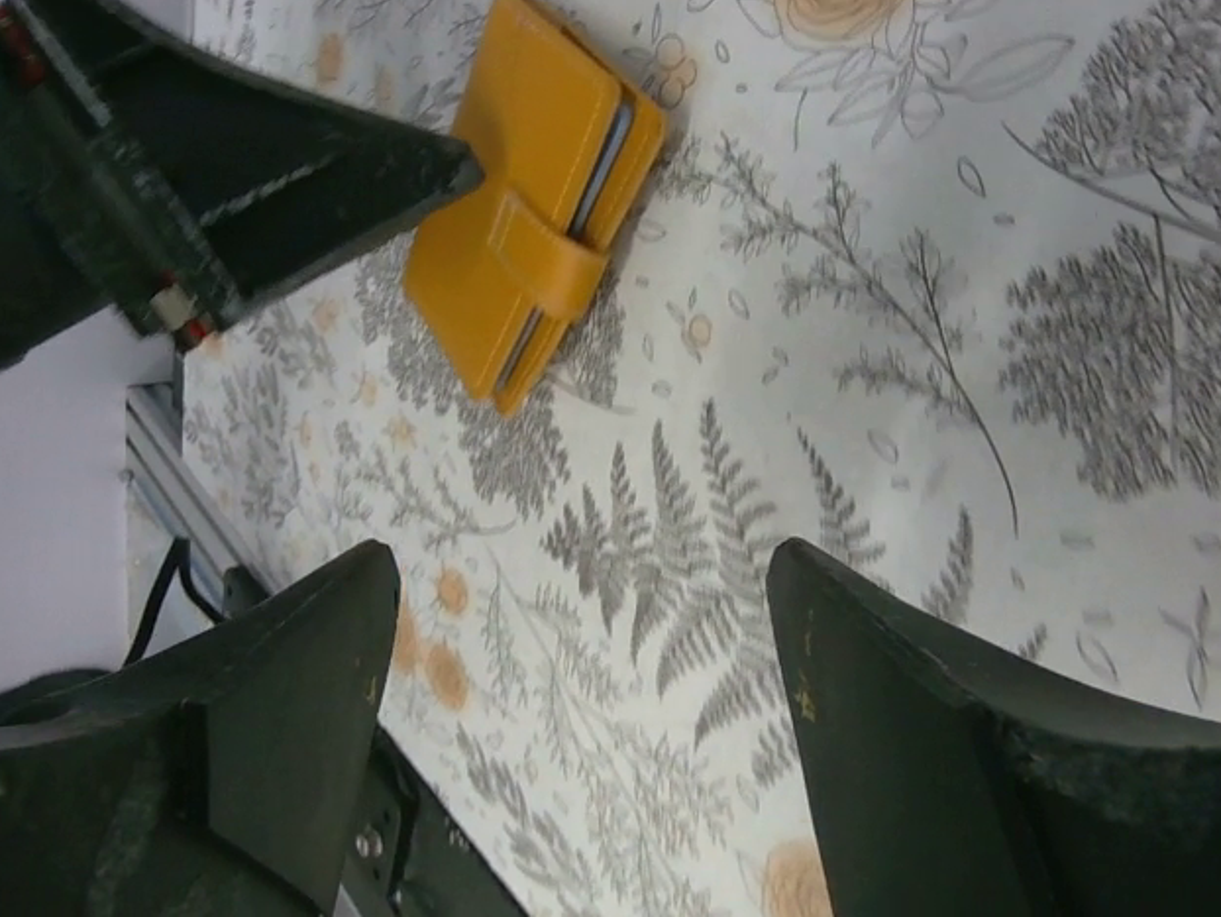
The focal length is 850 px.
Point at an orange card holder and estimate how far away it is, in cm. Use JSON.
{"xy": [558, 122], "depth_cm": 22.4}
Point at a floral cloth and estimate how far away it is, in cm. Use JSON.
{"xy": [992, 338], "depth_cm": 17.2}
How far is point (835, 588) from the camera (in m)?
0.114
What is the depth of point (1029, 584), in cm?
17.3
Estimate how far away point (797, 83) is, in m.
0.195
